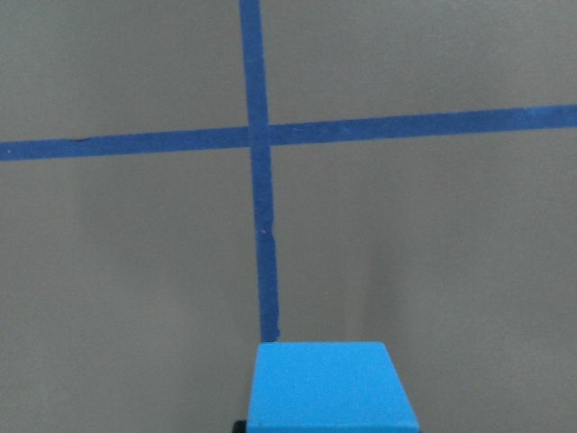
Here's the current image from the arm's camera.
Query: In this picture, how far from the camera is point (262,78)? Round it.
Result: About 20cm.
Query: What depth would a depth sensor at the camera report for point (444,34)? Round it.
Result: About 19cm.
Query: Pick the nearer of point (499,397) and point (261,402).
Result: Point (261,402).
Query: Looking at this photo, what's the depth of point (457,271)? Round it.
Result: About 19cm.
